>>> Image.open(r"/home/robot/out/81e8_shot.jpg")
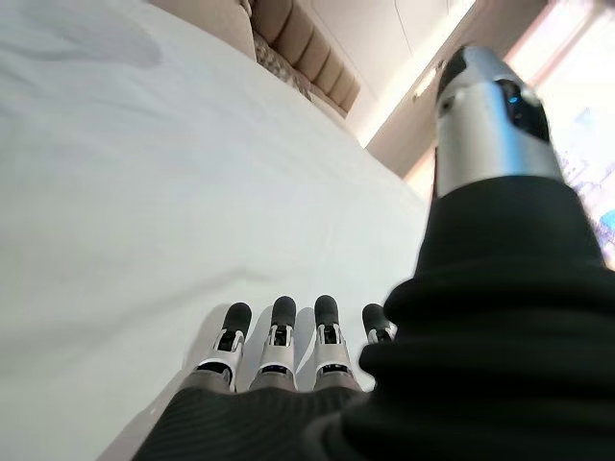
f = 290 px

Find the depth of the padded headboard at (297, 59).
1.57 m.
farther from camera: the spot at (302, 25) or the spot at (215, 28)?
The spot at (302, 25).
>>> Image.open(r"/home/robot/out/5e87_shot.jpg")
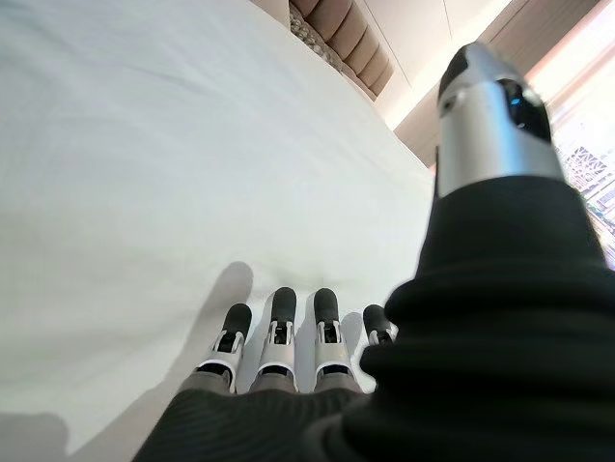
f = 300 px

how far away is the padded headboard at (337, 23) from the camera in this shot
1.47 m.
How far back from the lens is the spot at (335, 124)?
0.34 m.
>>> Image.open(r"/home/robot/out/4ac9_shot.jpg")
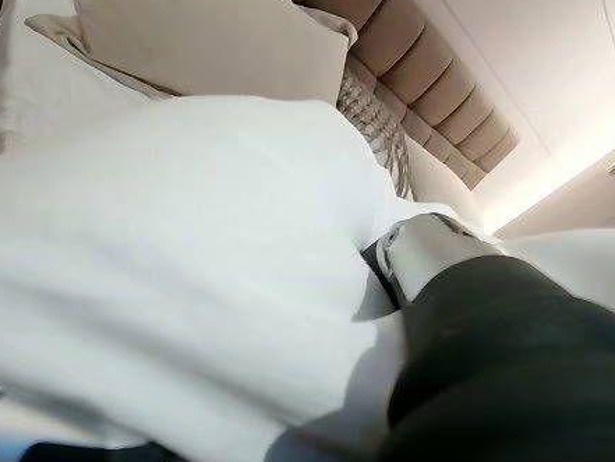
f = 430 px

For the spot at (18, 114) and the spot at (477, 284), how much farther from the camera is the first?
0.50 m.
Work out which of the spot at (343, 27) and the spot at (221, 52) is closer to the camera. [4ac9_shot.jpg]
The spot at (221, 52).
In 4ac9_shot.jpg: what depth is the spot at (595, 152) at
2.66 m.
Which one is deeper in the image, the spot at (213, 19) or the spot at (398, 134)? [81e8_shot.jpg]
The spot at (398, 134).
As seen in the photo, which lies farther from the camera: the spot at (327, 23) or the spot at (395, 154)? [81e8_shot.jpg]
The spot at (395, 154).
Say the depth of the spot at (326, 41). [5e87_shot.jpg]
1.51 m.
